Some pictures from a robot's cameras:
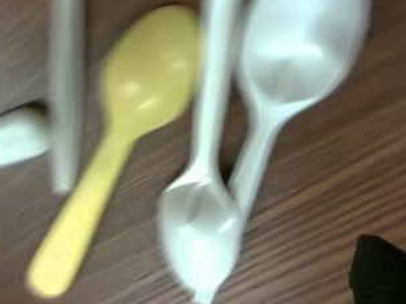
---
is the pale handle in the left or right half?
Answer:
left
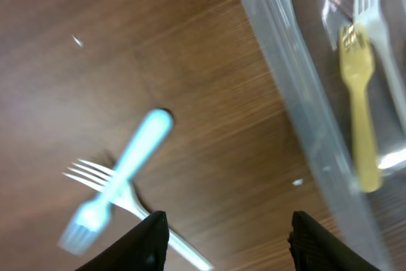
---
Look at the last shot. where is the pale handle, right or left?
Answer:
right
